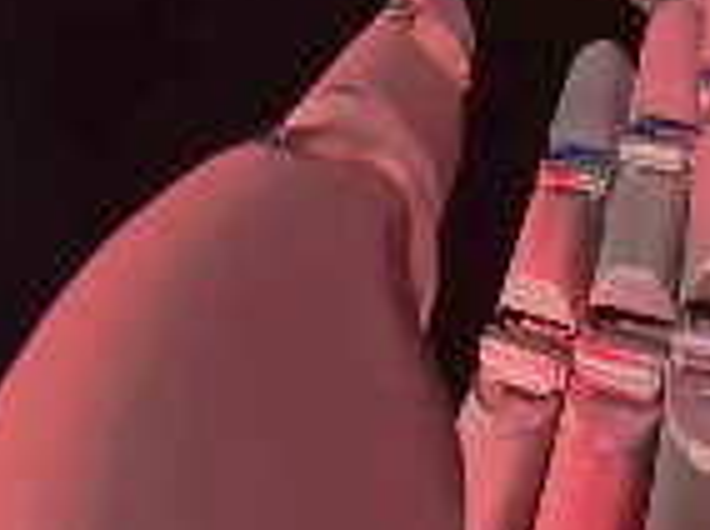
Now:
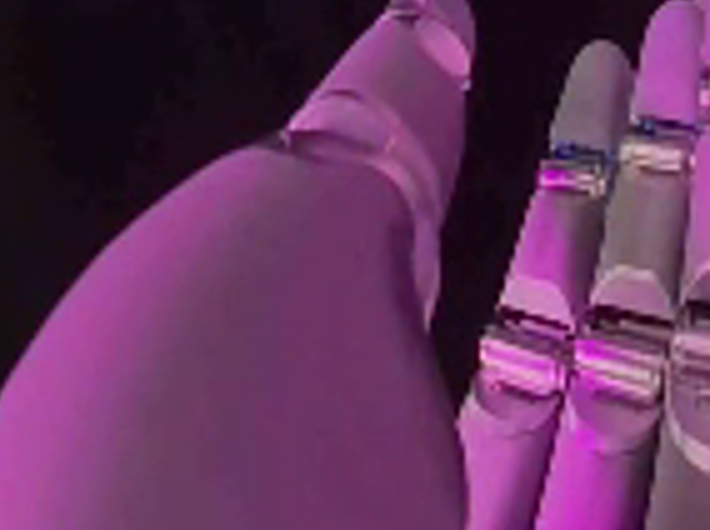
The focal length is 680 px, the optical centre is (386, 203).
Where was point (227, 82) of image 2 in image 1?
[239, 71]
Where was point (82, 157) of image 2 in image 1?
[96, 148]
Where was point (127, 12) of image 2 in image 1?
[139, 3]
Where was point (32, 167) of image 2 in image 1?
[46, 159]
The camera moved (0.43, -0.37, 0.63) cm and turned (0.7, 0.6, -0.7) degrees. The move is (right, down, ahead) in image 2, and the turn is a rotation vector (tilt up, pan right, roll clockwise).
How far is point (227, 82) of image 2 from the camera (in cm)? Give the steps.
Match in image 1: (239, 71)
Lens distortion: too large to triangulate
Depth ≈ 62.6 cm
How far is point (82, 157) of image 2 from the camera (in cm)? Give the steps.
Match in image 1: (96, 148)
Lens distortion: too large to triangulate
Depth ≈ 64.2 cm
